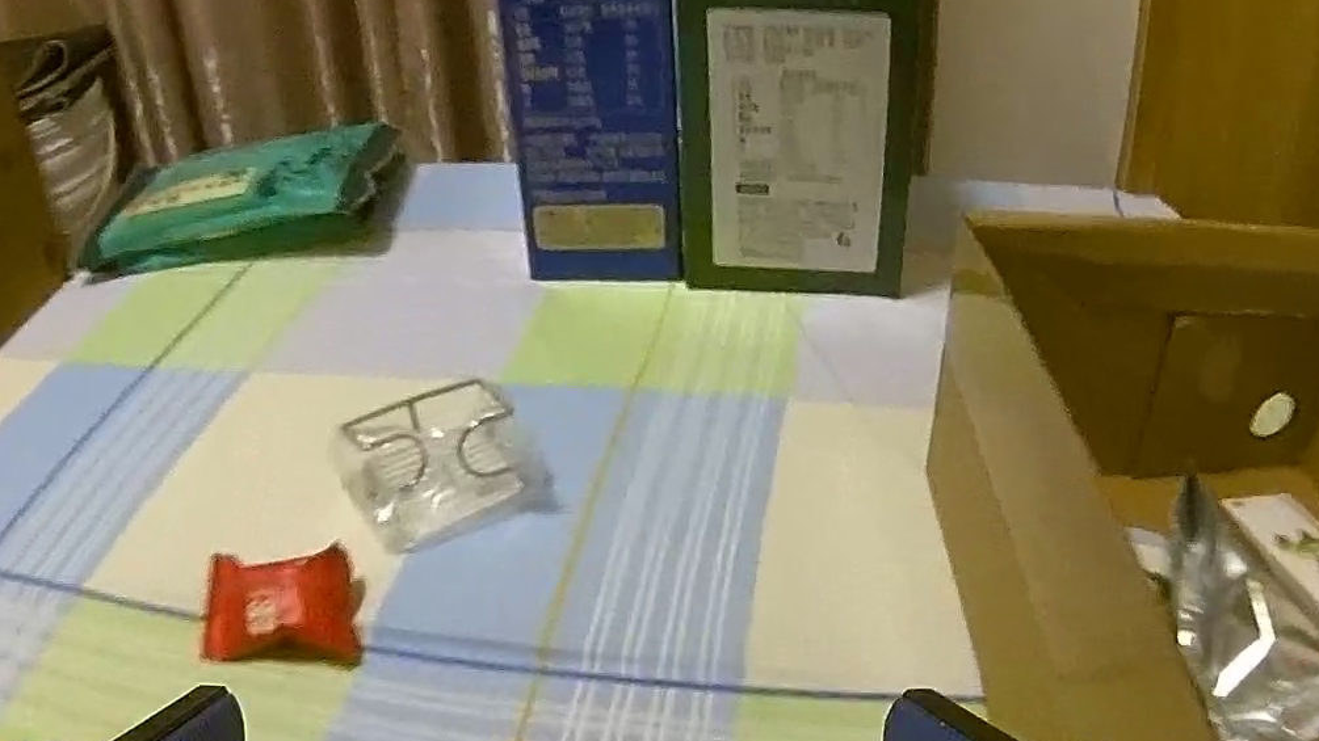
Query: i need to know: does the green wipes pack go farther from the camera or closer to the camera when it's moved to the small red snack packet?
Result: closer
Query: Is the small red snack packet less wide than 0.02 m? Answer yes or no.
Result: no
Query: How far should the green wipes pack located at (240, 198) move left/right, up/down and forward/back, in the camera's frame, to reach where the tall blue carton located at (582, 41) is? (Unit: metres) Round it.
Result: 0.21 m right; 0.04 m up; 0.13 m back
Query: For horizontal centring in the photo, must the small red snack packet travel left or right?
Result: right
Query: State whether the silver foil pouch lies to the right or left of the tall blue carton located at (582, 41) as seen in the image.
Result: right
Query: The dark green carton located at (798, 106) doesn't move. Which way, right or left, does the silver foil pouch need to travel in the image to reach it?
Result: left
